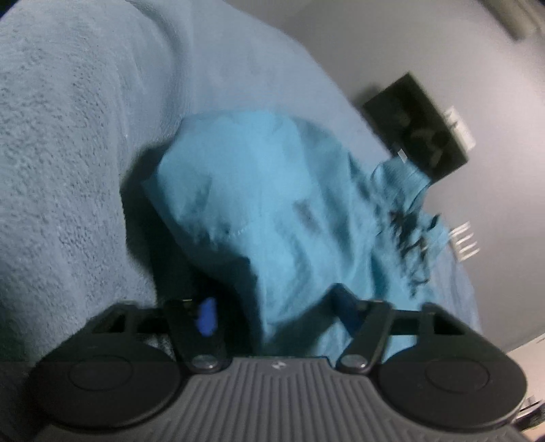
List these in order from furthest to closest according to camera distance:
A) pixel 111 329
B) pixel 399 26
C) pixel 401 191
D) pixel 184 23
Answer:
pixel 399 26 → pixel 401 191 → pixel 184 23 → pixel 111 329

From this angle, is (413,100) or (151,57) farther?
(413,100)

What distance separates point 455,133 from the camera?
4.829 ft

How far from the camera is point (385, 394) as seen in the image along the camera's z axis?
4.6cm

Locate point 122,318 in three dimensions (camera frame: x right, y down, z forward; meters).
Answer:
(-0.059, 0.035, 0.080)

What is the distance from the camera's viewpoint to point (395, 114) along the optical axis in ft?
4.992

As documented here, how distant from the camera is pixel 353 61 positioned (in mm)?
1638

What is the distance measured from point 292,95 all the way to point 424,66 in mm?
1762

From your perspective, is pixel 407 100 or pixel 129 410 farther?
pixel 407 100

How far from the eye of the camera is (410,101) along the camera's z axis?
1.429 metres

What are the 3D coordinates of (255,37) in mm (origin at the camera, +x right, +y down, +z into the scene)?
(-51, -433, 463)

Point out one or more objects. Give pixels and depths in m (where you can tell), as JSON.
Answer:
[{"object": "blue fleece blanket", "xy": [68, 153]}, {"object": "teal garment", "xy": [272, 203]}, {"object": "black drawstring", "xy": [408, 231], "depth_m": 0.452}]

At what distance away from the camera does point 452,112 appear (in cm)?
143.0

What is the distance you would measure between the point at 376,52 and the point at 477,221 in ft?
5.047

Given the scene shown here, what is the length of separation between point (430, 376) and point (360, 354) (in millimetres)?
22

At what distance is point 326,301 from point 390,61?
2076 mm

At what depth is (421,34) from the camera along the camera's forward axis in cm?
129.6

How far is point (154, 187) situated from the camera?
10.8 centimetres
